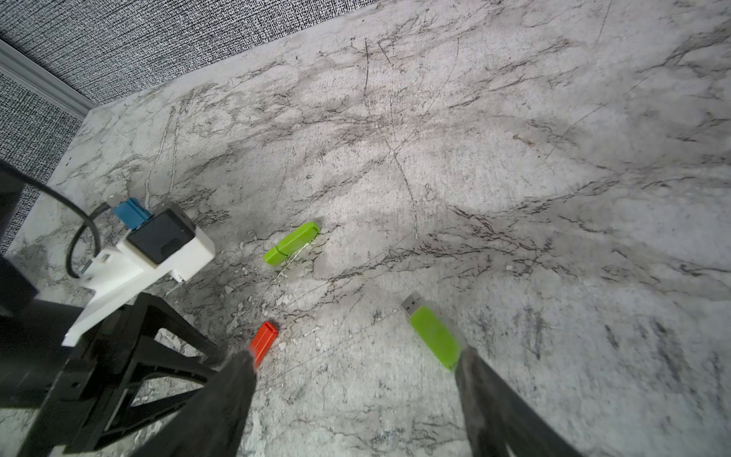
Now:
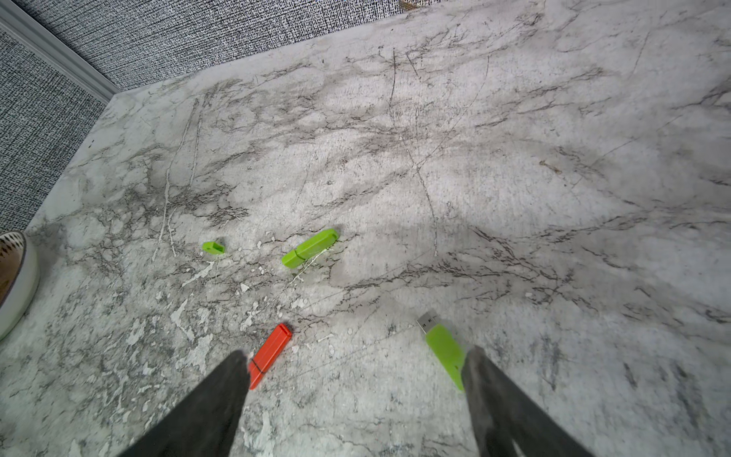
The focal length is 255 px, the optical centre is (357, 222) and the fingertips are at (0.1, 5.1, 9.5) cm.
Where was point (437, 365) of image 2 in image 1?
[423, 347]
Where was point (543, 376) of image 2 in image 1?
[527, 346]
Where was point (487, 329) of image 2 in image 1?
[471, 306]
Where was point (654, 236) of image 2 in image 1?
[627, 197]
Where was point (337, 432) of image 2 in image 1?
[327, 424]
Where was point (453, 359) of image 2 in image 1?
[438, 338]
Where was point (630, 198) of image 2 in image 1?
[602, 163]
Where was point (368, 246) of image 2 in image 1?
[350, 235]
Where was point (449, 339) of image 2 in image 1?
[434, 319]
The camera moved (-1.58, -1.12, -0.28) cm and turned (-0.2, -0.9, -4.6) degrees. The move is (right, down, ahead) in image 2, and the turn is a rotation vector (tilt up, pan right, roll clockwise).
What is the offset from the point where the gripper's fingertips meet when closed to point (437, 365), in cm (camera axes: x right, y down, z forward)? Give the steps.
Same point in image 1: (423, 347)
Lens distortion: small
Corrected for the turn = (423, 347) rotated by (0.2, 0.9, 4.6) degrees = (417, 351)
Parallax in x = 417 - 437 = -20 px
Pixels from centre = 417 - 357 = 60 px
Depth = (focal length * move right - pixels from centre * move ahead) / parallax = (255 * (-1.58) - 60 * (-0.28)) / (-20) = (-402.9 - (-16.8)) / (-20) = -386.1 / (-20) = 19.3 cm
Right of the camera ≈ 6.1 cm
Down from the camera ≈ 10.1 cm
Offset = (right, down, depth) - fingertips = (6.1, 10.1, 19.3) - (0.1, 5.1, 9.5) = (6.0, 5.0, 9.8) cm
Between the fingers? no
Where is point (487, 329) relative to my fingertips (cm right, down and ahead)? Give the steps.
Same point in image 1: (471, 306)
Lens distortion: small
Corrected for the turn = (471, 306) rotated by (0.2, 0.9, 4.6) degrees = (469, 315)
Parallax in x = 469 - 487 = -18 px
Pixels from centre = 469 - 357 = 112 px
Depth = (focal length * move right - pixels from centre * move ahead) / parallax = (255 * (-1.58) - 112 * (-0.28)) / (-18) = (-402.9 - (-31.36)) / (-18) = -371.54 / (-18) = 20.6 cm
Right of the camera ≈ 10.5 cm
Down from the camera ≈ 8.2 cm
Offset = (right, down, depth) - fingertips = (10.5, 8.2, 20.6) - (0.1, 5.1, 9.5) = (10.4, 3.1, 11.1) cm
Between the fingers? no
